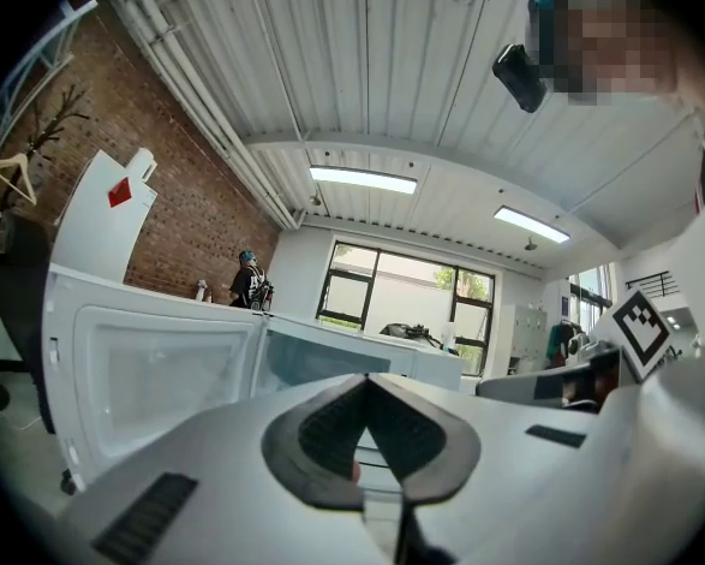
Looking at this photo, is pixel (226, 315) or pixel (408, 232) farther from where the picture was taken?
Pixel (408, 232).
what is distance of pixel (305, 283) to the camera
10.2 feet.
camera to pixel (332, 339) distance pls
1.1 feet.
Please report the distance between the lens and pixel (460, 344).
9.5 feet.
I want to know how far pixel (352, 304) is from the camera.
10.6 feet.
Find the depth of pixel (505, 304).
9.0 feet.
